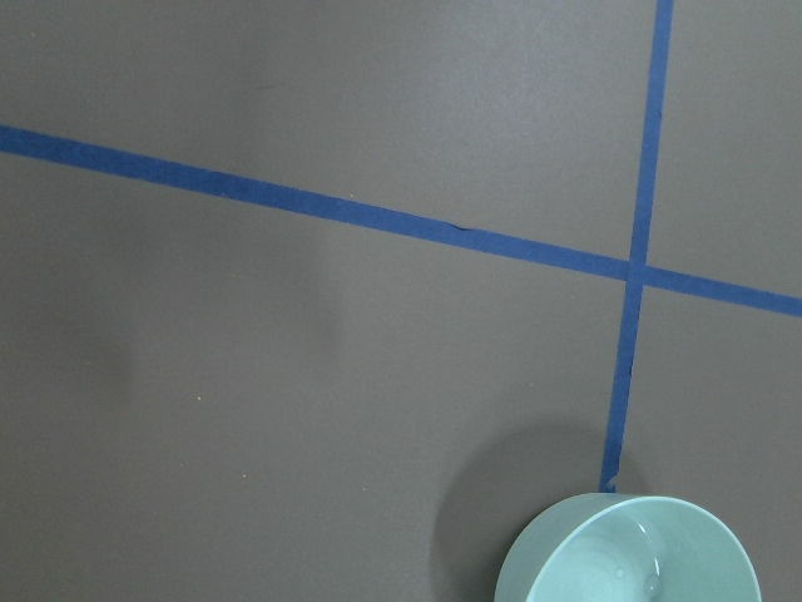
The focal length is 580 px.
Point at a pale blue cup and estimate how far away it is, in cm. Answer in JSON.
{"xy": [599, 546], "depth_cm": 27.9}
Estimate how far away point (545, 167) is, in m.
0.279
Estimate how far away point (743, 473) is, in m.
0.307
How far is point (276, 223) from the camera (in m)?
0.247
